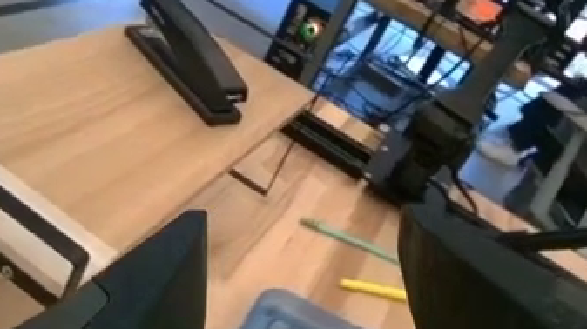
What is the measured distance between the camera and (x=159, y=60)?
1.732 ft

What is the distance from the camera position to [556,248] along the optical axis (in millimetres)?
804

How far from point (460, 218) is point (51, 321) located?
33.30 inches

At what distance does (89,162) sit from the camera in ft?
1.283

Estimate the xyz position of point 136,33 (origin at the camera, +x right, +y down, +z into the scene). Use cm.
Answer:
(-15.7, -13.1, 54.8)

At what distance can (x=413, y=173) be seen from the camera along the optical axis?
81.6 cm

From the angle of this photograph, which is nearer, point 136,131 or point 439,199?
point 136,131

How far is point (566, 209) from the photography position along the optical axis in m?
2.087

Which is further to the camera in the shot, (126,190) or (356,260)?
(356,260)

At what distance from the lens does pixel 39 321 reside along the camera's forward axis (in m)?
0.062

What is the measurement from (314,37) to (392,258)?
2.227m

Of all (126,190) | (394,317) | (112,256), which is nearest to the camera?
(112,256)

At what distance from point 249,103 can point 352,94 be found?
242.7 centimetres

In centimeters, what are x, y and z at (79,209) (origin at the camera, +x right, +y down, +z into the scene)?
(-13.8, 2.9, 35.4)

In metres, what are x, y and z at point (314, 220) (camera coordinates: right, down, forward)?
(0.024, 0.069, 0.720)

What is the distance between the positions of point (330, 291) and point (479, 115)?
0.336m

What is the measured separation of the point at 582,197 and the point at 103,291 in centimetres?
219.8

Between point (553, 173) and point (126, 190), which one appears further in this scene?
point (553, 173)

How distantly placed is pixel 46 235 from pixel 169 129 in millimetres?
172

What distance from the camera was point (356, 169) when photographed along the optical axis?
33.42 inches

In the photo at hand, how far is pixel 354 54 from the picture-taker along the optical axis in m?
3.267

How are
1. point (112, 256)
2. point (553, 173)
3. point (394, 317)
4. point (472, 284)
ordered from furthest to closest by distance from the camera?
point (553, 173) → point (394, 317) → point (112, 256) → point (472, 284)

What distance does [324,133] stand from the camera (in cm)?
89.2
